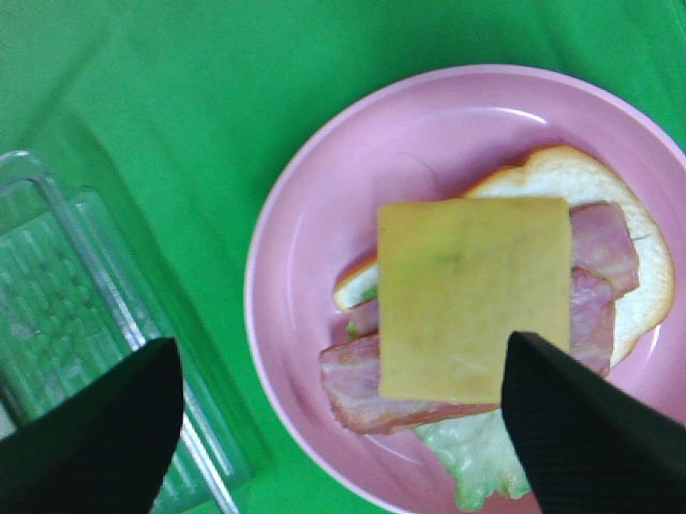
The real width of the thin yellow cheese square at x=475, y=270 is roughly 3 in.
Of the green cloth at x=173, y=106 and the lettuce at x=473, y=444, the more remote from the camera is the green cloth.
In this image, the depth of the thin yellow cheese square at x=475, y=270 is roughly 9 in.
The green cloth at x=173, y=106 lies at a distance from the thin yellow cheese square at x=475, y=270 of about 6 in.
